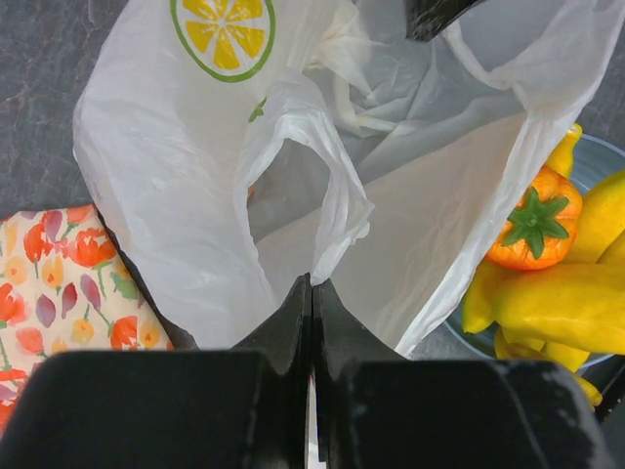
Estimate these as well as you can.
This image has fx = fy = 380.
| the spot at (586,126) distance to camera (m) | 0.328 |
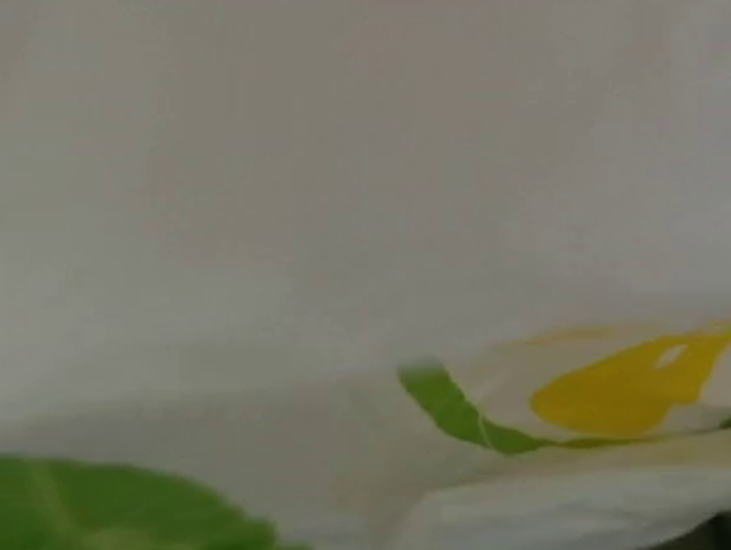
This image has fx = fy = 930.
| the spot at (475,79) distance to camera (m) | 0.118 |
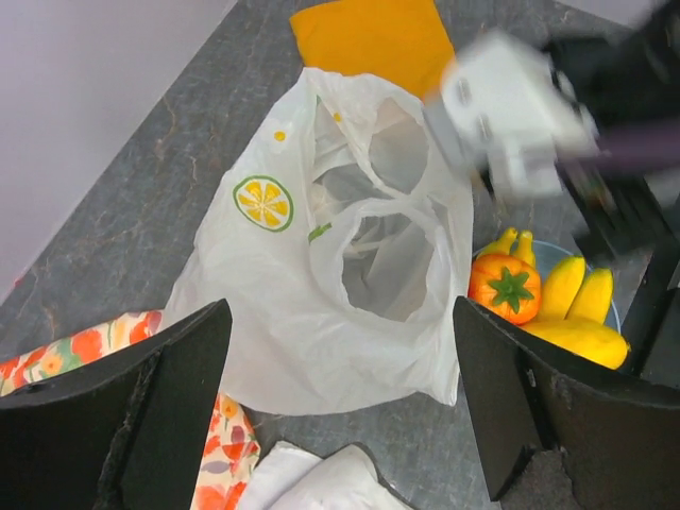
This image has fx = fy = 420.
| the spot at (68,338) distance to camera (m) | 0.505 |
